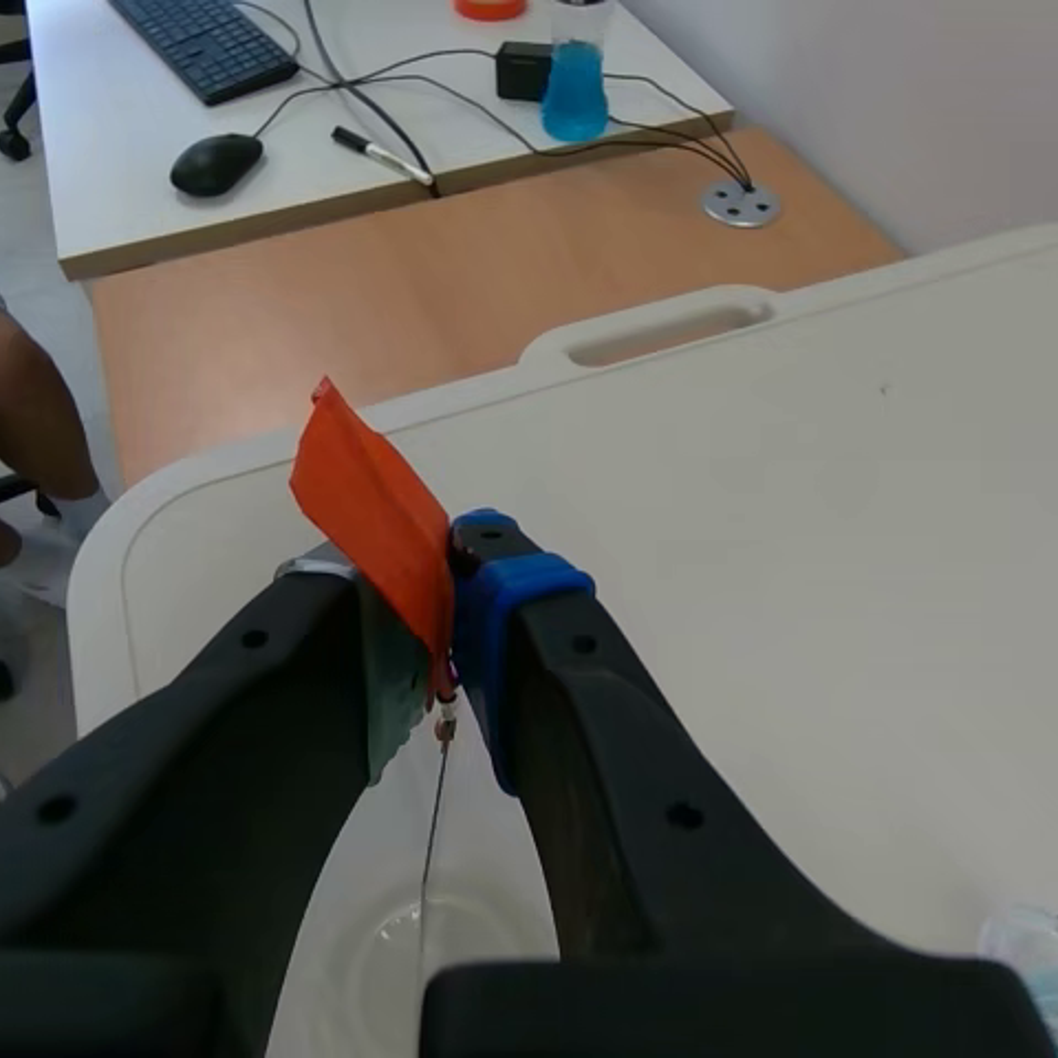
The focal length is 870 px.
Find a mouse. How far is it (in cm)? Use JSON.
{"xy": [214, 164], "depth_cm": 80.6}
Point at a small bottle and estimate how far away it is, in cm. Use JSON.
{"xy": [576, 104], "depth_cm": 85.3}
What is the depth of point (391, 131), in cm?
87.3
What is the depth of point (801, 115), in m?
0.86
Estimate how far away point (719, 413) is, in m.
0.36
